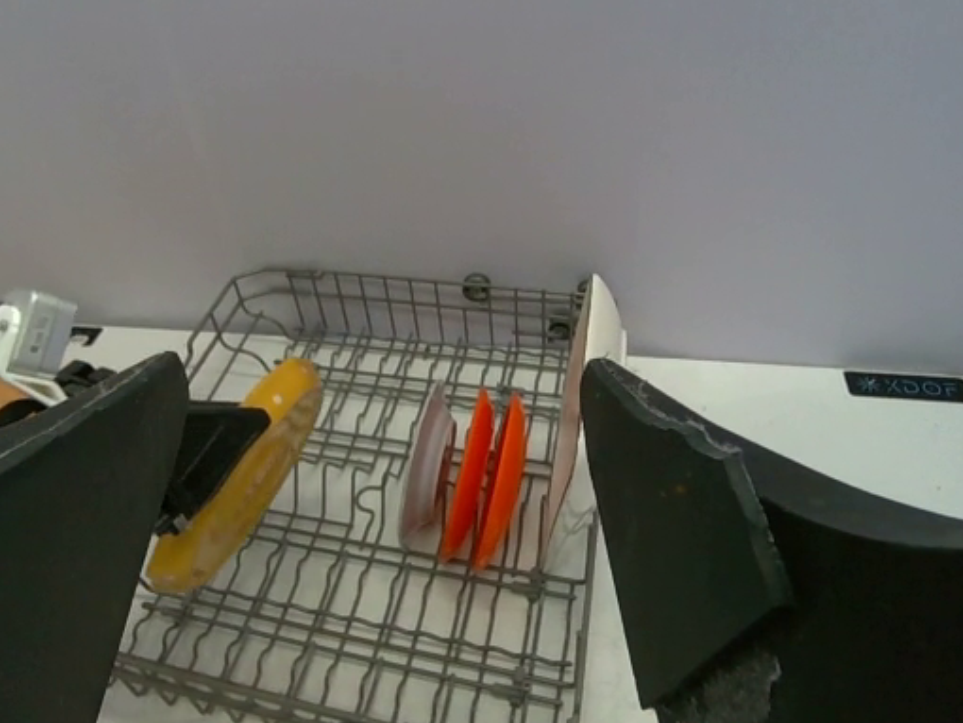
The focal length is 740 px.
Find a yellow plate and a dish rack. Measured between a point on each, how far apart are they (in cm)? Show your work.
Yellow plate: at (187, 557), depth ~ 46.7 cm
Dish rack: at (329, 631), depth ~ 61.0 cm
Difference in the image plane ~ 13.4 cm
Depth difference = 61.0 - 46.7 = 14.3 cm
Distance = sqrt(difference in the image plane**2 + depth difference**2) = sqrt(13.4**2 + 14.3**2) = 19.6 cm
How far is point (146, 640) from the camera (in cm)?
62.4
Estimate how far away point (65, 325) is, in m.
0.374
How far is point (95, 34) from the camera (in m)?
0.687
